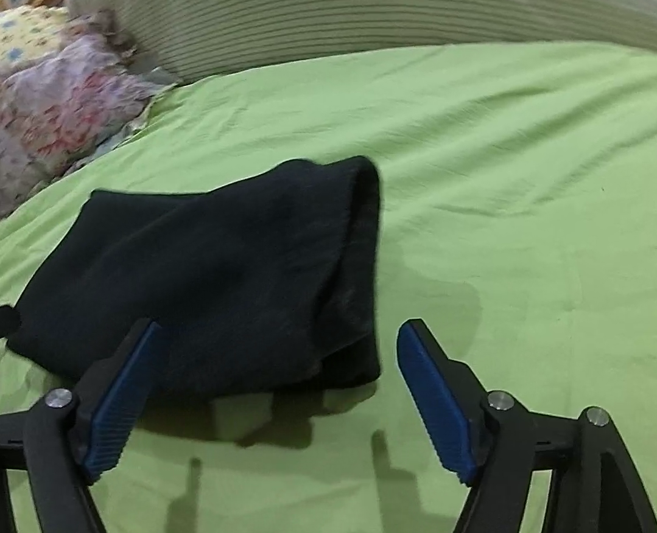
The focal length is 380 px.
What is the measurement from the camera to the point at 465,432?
7.2 cm

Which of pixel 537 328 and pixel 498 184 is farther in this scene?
pixel 498 184

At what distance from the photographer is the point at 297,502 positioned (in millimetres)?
141

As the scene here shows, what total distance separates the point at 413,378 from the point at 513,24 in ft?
1.384

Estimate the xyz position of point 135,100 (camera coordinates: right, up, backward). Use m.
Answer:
(-0.309, 0.266, -0.506)

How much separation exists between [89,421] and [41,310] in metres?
0.182

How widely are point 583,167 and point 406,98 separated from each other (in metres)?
0.180

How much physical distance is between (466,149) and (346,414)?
21.6 centimetres

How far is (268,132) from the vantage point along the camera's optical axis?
0.363 meters

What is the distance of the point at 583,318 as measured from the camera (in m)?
0.163

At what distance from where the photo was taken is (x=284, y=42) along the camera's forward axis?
1.439 feet

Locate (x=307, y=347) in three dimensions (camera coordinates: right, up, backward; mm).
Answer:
(-7, -29, -133)

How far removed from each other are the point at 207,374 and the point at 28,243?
36.9 cm

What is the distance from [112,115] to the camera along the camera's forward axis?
0.494m

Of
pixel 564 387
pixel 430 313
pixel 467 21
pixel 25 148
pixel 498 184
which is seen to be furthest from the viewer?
pixel 25 148

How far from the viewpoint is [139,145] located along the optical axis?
0.440 metres

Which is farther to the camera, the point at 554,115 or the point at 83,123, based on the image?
the point at 83,123

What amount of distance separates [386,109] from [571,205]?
194 mm

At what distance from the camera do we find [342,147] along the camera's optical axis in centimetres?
31.4

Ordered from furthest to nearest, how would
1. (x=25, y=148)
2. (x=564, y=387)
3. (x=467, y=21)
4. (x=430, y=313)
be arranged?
(x=25, y=148)
(x=467, y=21)
(x=430, y=313)
(x=564, y=387)

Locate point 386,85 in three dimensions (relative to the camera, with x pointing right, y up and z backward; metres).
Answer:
(0.065, 0.185, -0.355)

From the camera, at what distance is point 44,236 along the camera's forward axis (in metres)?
0.347

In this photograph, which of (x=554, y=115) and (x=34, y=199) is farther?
(x=34, y=199)
